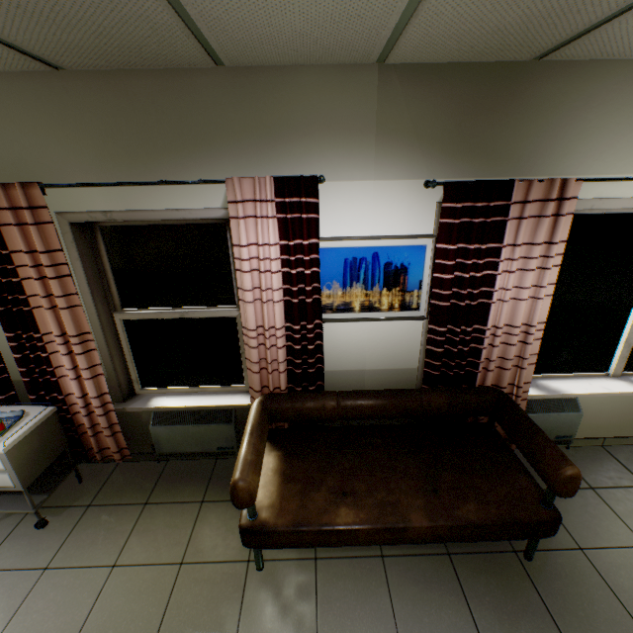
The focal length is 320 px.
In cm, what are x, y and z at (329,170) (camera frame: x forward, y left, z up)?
(228, -10, 105)

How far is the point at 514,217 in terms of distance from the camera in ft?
7.55

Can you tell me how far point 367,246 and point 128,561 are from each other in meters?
3.01

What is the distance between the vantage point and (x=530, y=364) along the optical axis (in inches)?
110

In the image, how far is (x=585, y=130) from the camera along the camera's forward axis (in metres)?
2.21

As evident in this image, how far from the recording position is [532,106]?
2154mm

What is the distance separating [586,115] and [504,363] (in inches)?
74.4

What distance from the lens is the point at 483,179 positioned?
7.63 ft

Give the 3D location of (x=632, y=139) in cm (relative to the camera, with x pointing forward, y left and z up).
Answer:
(225, -224, 125)

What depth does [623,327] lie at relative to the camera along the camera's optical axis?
3010mm

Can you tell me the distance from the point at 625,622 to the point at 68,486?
4422mm

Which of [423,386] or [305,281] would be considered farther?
[423,386]

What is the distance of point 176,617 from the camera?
6.77 feet

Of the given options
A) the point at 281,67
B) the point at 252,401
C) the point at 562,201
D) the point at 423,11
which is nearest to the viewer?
the point at 423,11

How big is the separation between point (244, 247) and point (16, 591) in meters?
2.90

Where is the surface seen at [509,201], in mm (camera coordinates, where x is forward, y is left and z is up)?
(2219, -1356, 808)

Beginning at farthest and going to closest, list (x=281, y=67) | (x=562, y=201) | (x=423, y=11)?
(x=562, y=201)
(x=281, y=67)
(x=423, y=11)

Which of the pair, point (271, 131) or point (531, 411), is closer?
point (271, 131)

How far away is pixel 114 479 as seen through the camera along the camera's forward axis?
121 inches

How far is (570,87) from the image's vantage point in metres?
2.12

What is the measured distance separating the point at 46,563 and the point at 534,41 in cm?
472

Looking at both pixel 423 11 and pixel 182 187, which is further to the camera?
pixel 182 187

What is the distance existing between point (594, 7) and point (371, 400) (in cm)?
253
